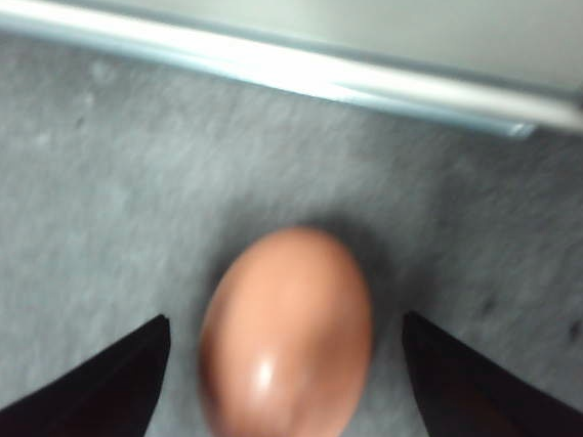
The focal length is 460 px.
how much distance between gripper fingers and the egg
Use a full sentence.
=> Distance from the claw tips to the egg is estimated at 1.7 cm.
